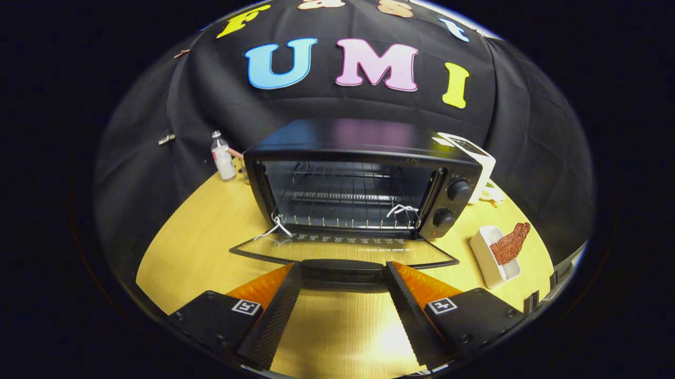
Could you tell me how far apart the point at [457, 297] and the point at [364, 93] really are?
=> That's roughly 76.9 cm.
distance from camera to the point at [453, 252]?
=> Maybe 25.9 cm.
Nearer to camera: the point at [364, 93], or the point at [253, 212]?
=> the point at [253, 212]
